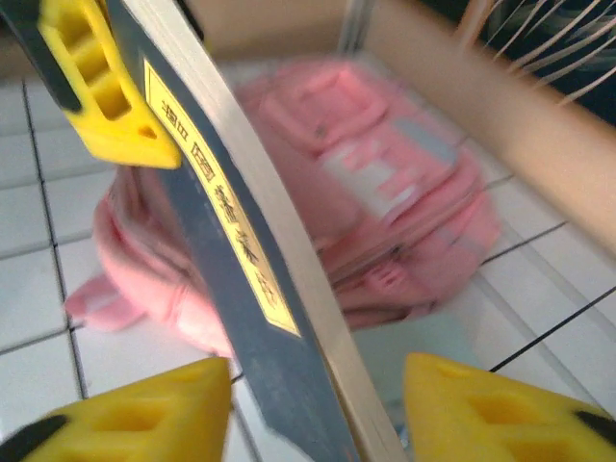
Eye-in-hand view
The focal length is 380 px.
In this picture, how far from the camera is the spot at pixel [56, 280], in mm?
It's about 347 mm away.
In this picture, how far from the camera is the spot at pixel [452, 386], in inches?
Maybe 2.8 in.
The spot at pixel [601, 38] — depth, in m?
It's roughly 0.473 m from the lens.
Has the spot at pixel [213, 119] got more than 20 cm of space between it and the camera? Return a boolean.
false
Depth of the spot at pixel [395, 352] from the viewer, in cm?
33.3 cm.
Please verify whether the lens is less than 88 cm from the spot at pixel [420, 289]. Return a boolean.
true
